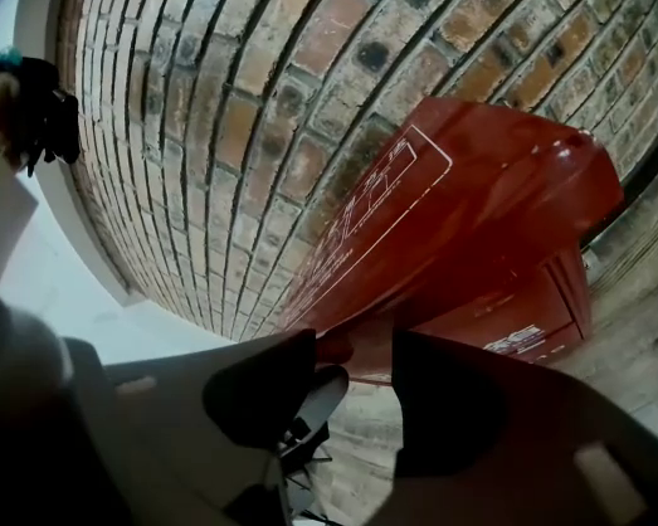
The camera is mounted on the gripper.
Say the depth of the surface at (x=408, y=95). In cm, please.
15.8 cm

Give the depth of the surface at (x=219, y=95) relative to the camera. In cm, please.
18.9 cm

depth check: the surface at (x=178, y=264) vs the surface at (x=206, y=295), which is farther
the surface at (x=206, y=295)

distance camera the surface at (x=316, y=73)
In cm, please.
15.9 cm

